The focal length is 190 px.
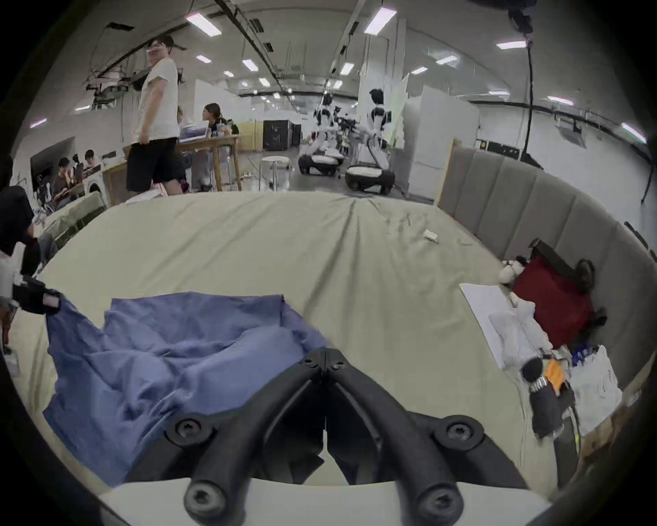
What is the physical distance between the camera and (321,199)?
0.76 m

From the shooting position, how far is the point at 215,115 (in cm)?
152.5

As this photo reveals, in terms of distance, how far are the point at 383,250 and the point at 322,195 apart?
0.44 meters

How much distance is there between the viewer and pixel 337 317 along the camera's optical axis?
0.30m

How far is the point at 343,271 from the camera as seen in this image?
15.51 inches

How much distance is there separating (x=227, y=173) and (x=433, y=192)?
10.038 ft

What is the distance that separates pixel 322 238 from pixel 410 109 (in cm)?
331.8

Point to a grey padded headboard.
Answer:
(526, 213)

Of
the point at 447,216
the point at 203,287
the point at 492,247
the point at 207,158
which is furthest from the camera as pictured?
the point at 207,158

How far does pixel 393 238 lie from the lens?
1.747 ft

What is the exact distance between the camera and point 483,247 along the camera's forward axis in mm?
572

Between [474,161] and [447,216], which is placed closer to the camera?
[474,161]

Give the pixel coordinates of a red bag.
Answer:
[555,303]

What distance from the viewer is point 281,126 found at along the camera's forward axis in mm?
5904

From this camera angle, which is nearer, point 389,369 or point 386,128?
point 389,369

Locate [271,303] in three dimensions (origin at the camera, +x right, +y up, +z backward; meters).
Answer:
(-0.090, -0.063, -0.294)

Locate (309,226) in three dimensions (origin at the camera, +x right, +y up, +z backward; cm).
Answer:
(-5.4, 10.5, -54.5)

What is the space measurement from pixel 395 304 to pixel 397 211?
1.699 feet

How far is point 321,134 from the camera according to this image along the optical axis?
2.92 m
